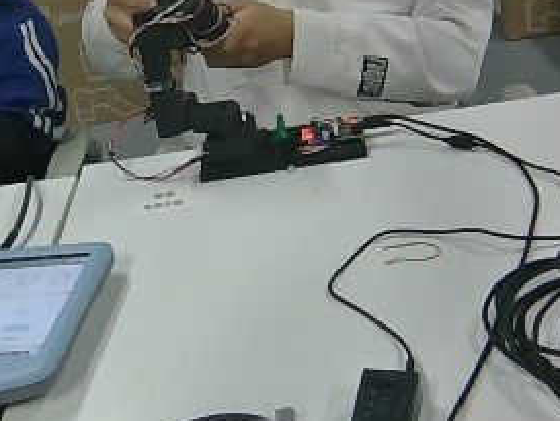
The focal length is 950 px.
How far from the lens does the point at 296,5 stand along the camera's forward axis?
1361 millimetres

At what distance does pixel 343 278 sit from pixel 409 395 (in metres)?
0.200

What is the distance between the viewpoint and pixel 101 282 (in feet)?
3.056

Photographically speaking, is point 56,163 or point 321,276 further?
point 56,163

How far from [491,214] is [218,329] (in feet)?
0.978

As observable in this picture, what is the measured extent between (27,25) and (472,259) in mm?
865

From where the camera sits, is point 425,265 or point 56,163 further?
point 56,163

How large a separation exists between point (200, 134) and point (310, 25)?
0.251 m

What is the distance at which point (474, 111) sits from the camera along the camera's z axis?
3.740 ft

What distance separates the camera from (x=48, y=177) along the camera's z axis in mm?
1254

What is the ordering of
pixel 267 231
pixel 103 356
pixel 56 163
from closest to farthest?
pixel 103 356 < pixel 267 231 < pixel 56 163

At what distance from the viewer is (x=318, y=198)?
1.041 metres

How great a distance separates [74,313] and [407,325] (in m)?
0.303

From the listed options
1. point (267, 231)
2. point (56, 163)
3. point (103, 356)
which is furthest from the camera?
point (56, 163)

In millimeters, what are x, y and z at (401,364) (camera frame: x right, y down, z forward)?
(99, 127, 801)

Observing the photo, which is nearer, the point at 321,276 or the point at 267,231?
the point at 321,276

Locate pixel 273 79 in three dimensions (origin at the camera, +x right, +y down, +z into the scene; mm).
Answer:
(-9, -186, 1345)

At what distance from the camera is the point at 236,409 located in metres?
0.783

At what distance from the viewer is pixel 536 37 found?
9.729 ft

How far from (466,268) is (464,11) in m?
0.593

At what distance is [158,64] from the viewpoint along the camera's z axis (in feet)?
3.628

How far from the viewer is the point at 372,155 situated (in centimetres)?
109.5

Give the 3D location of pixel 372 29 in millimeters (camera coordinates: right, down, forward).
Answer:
(127, -250, 1321)
